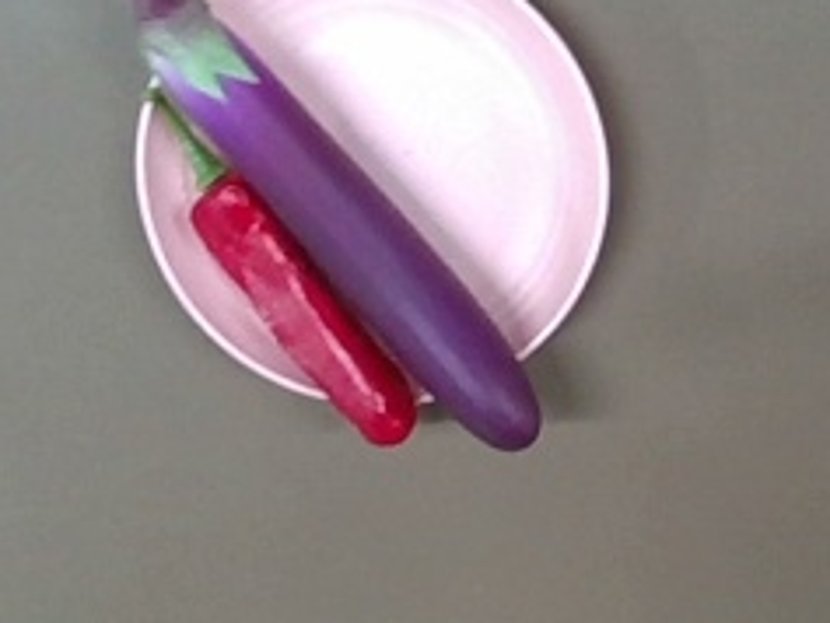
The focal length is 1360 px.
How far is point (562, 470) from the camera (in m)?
0.622
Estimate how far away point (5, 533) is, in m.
0.647
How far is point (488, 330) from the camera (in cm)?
55.3
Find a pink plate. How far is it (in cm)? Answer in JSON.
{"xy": [432, 71], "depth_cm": 57.4}
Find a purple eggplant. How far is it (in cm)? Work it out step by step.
Position in the image: (407, 299)
Endpoints: (287, 230), (359, 168)
Span in the image = √((359 − 287)² + (230 − 168)²) = 95 px
Physical span ≈ 3.8 cm
Distance from the camera = focal length × physical span / span in the image = 1360 × 3.8 / 95 = 54.4 cm
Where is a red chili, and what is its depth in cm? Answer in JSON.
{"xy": [236, 229], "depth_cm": 56.0}
